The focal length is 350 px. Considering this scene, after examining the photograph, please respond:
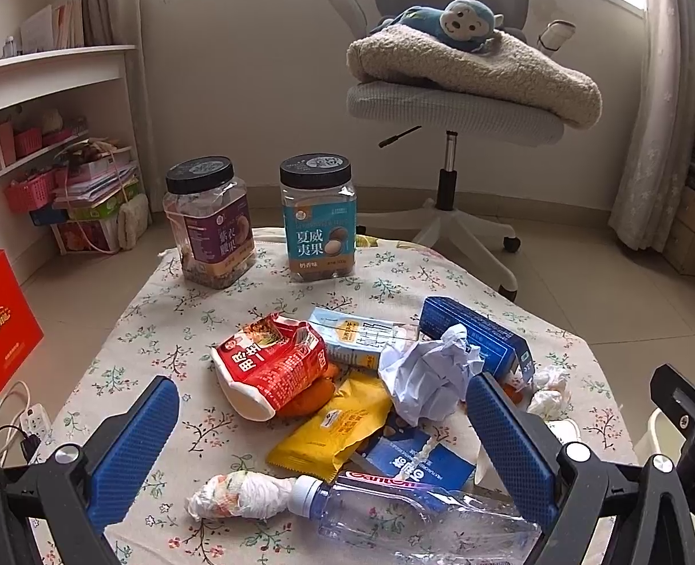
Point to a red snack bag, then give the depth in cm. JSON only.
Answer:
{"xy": [270, 363], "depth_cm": 29.3}

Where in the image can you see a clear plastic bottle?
(416, 518)

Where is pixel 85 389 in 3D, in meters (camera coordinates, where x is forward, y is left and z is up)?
(0.305, 0.293, -0.123)

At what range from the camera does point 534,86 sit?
21.15 inches

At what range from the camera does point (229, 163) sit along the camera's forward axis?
42.4cm

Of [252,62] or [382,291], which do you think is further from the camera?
[252,62]

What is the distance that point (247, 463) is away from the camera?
267mm

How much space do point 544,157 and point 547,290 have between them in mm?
642

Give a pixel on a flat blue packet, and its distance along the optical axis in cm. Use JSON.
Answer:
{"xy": [421, 469], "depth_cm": 25.1}

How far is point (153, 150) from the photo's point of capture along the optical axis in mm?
1148

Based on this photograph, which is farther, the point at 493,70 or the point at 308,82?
the point at 308,82

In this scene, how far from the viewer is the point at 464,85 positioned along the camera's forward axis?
585 mm

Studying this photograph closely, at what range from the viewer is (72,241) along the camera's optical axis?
1.07 meters

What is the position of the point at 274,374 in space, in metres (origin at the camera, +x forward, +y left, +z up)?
(0.266, 0.056, -0.072)

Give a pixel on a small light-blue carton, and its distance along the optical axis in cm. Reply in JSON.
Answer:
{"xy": [350, 335], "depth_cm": 36.4}

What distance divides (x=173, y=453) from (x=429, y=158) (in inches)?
50.58

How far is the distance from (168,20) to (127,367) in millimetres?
1311

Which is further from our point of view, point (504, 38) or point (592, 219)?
point (592, 219)

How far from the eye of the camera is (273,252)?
21.81 inches

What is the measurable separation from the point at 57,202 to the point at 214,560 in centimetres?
126.0

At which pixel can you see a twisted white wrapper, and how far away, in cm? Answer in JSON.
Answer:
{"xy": [239, 495], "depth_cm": 21.7}

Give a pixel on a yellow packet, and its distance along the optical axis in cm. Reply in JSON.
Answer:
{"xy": [336, 426], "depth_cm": 28.3}

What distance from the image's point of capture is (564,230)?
4.206ft
